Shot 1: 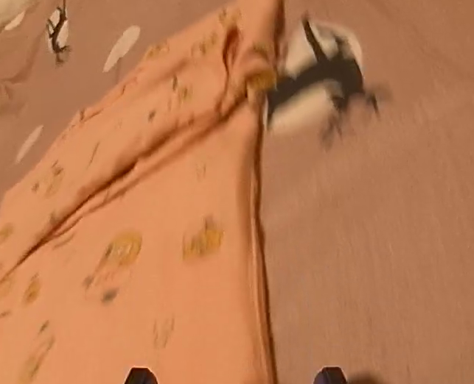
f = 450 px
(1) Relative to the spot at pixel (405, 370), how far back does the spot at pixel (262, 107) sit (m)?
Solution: 0.128m
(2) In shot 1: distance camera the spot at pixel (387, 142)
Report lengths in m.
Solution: 0.163m
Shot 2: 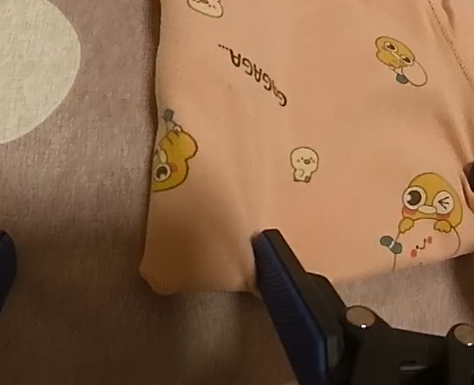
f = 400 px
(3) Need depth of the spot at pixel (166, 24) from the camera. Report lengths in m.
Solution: 0.118m
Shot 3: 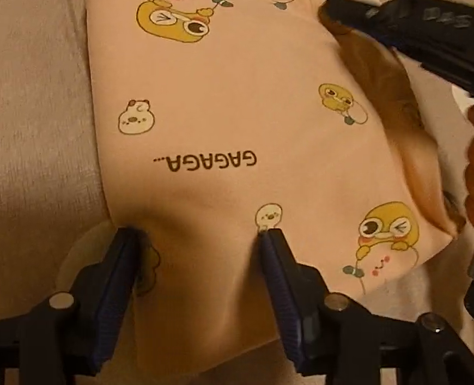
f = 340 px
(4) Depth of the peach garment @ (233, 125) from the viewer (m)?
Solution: 0.127m
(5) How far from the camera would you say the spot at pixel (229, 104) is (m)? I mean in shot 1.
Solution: 0.245m
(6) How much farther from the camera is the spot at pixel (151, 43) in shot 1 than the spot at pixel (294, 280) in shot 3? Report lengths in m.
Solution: 0.366m
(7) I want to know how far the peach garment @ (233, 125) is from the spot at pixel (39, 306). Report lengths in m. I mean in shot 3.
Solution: 0.093m
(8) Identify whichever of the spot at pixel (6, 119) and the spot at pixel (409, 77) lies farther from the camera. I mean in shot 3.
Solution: the spot at pixel (409, 77)
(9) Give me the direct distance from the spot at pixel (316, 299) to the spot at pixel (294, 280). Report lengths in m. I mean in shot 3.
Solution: 0.010m
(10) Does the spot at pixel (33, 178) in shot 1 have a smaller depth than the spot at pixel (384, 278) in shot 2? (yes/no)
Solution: no
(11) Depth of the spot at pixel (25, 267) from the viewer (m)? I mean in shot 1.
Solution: 0.342m
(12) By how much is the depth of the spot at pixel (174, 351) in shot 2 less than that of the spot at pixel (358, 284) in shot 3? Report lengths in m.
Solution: 0.027m
